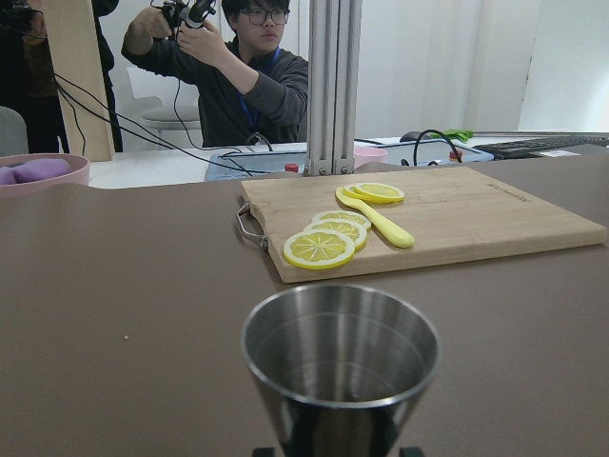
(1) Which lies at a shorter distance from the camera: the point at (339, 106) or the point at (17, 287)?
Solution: point at (17, 287)
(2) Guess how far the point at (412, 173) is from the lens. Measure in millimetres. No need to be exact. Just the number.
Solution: 601
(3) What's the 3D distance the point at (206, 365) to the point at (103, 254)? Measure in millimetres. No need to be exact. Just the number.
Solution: 193
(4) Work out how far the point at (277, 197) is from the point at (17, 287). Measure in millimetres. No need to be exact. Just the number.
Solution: 262
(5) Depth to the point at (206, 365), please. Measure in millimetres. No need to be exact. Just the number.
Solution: 268
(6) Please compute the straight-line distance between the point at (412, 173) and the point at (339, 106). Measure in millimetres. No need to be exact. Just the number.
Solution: 135
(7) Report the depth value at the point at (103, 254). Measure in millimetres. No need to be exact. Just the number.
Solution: 404
